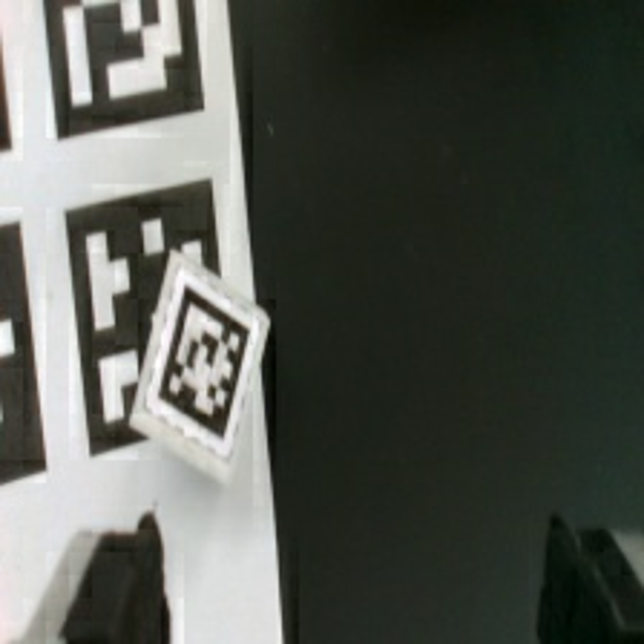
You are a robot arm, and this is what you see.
| the small tagged white block near (205, 352) span across | 1 inch |
| distance from camera to the small tagged white block near (205, 352) | 5 inches |
